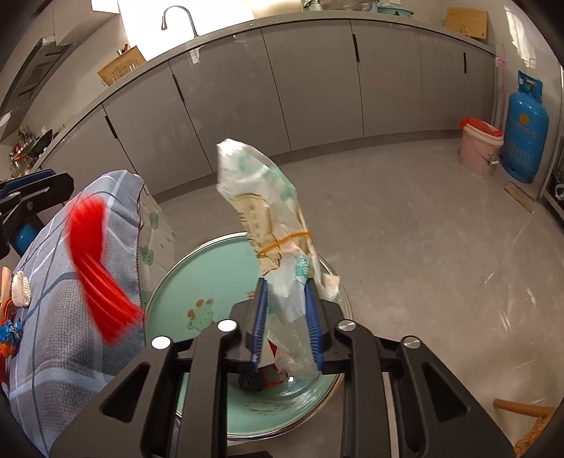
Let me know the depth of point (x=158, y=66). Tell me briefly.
Looks like 63.4 centimeters.

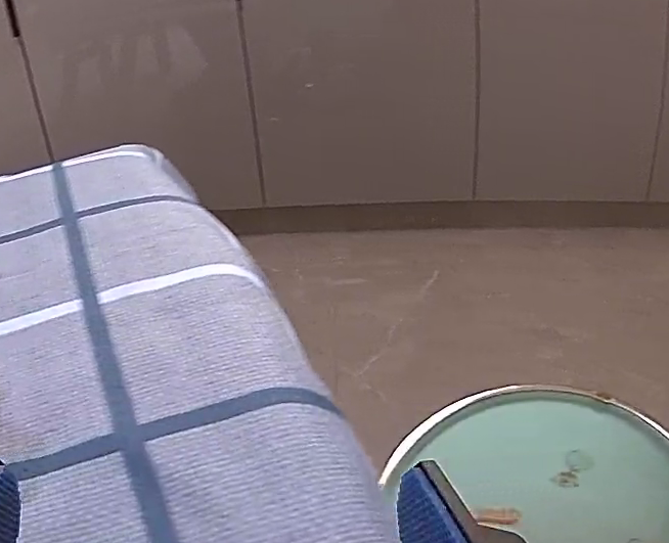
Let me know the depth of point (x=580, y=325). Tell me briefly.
Looks like 105.8 centimeters.

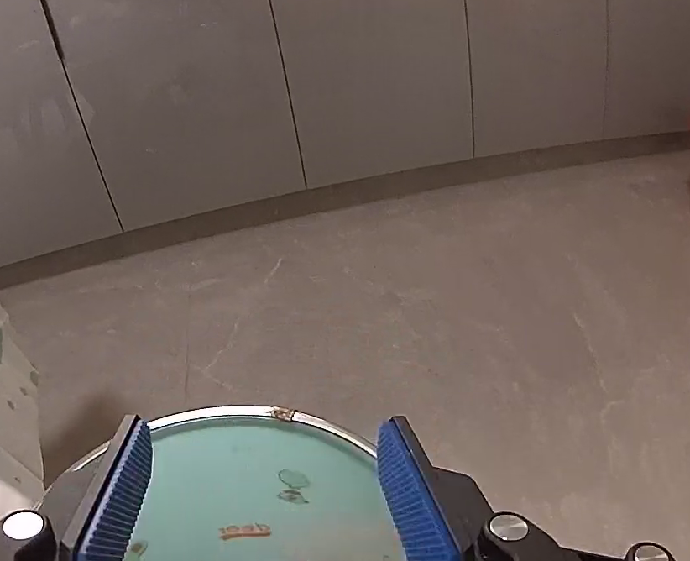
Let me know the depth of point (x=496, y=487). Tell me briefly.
Looks like 62.7 centimeters.

